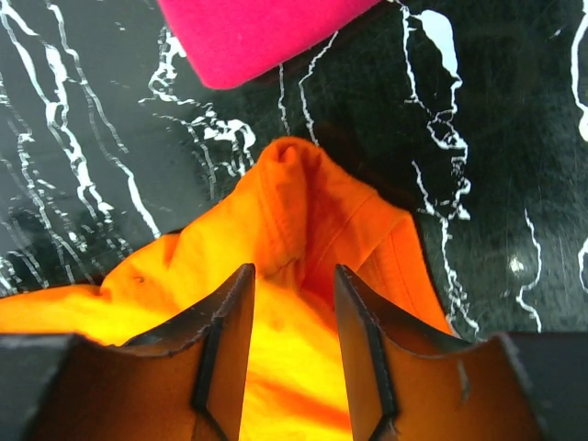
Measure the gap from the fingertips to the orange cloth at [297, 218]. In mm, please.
29

